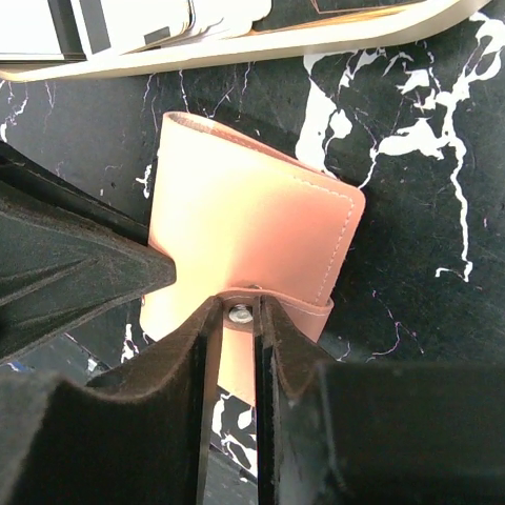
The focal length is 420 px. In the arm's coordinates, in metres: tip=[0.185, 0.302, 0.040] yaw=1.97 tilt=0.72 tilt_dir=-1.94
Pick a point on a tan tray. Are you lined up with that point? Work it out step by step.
Tan tray: pixel (428, 18)
Where the gripper would land, going straight down: (243, 298)
Gap right in the picture ≈ 0.055 m
Gap up in the picture ≈ 0.085 m
Picture right, in the arm's axes = (cos(yaw), sin(yaw)) = (cos(1.97), sin(1.97)) = (-0.389, 0.921)
Picture up, in the arm's axes = (-sin(yaw), cos(yaw)) = (-0.921, -0.389)
Move = gap right * picture right + gap up * picture up = 0.055 * (-0.389, 0.921) + 0.085 * (-0.921, -0.389) = (-0.100, 0.018) m
Goal = tip + move = (0.185, 0.302) + (-0.100, 0.018) = (0.085, 0.320) m
Length of the move = sqrt((-0.100)^2 + 0.018^2) = 0.102 m
Lined up (within 0.02 m)? 0.102 >= 0.02, so no
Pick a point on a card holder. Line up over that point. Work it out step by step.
Card holder: pixel (250, 223)
Where the gripper would land, going straight down: (243, 298)
Gap right in the picture ≈ 0.000 m
Gap up in the picture ≈ 0.027 m
Picture right, in the arm's axes = (cos(yaw), sin(yaw)) = (cos(1.97), sin(1.97)) = (-0.389, 0.921)
Picture up, in the arm's axes = (-sin(yaw), cos(yaw)) = (-0.921, -0.389)
Move = gap right * picture right + gap up * picture up = 0.000 * (-0.389, 0.921) + 0.027 * (-0.921, -0.389) = (-0.025, -0.011) m
Goal = tip + move = (0.185, 0.302) + (-0.025, -0.011) = (0.160, 0.291) m
Length of the move = sqrt((-0.025)^2 + (-0.011)^2) = 0.027 m
Lined up to begin with (within 0.02 m)? 0.027 >= 0.02, so no
